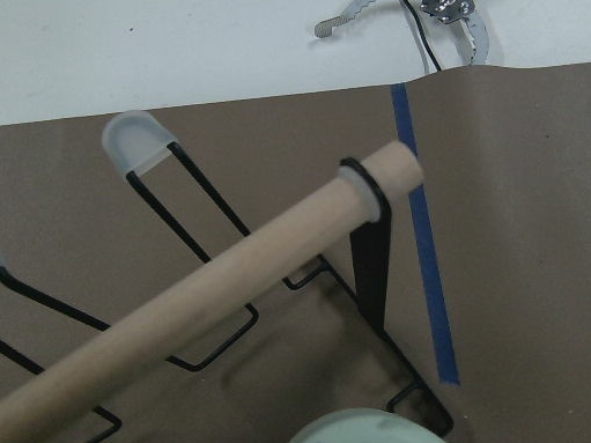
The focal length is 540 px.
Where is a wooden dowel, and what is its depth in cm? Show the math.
Location: (176, 318)
Edge pixels: (140, 308), (170, 353)
Size in pixels = sqrt((170 - 140)^2 + (353 - 308)^2) = 54 px
Real size ≈ 1.3 cm
Depth = focal length * real size / size in pixels = 540 * 1.3 / 54 = 13.0 cm
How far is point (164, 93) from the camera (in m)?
0.517
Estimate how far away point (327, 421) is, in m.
0.154
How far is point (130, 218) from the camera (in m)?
0.339
